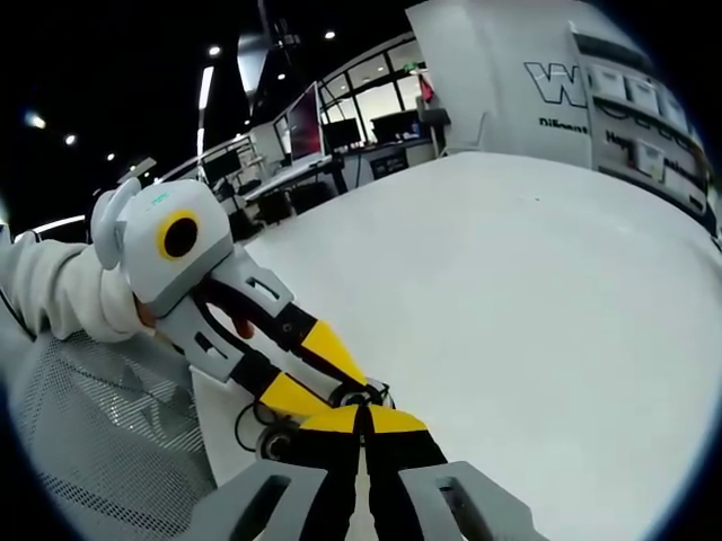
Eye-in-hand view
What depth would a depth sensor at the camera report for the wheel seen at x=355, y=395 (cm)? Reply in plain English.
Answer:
Around 13.8cm.
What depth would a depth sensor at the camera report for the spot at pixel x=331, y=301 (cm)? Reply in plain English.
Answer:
Around 25.5cm.
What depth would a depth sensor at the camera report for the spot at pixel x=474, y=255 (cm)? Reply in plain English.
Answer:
Around 25.5cm.
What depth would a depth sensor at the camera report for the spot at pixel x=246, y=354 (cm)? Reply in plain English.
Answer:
Around 12.0cm.
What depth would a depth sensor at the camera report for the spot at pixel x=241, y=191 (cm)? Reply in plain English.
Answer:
Around 66.0cm.
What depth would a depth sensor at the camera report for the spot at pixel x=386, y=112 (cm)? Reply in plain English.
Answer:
Around 256.5cm.
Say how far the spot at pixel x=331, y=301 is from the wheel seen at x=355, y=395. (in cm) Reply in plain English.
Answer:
Roughly 13.1cm in a straight line.
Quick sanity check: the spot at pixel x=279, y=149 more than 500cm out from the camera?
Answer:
Nope
